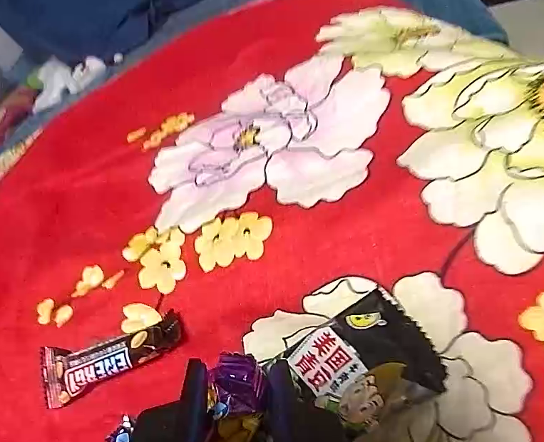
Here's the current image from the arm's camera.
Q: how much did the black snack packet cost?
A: Can't tell its price from the photo.
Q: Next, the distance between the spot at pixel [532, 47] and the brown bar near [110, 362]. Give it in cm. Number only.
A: 151.6
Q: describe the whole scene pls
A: A red cloth with big white, pale green and lilac flowers plus small yellow blossoms fills most of the view. Near the bottom there's a dark bar labelled ENERGY, a shiny purple wrapper between the gripper fingers, and a black snack packet with Chinese text. Some blurry blue fabric and clutter show along the top.
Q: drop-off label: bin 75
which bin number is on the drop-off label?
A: bin 75
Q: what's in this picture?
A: A few wrapped snacks on a red floral cloth, with dark gripper fingers at the bottom edge around a shiny purple wrapper.
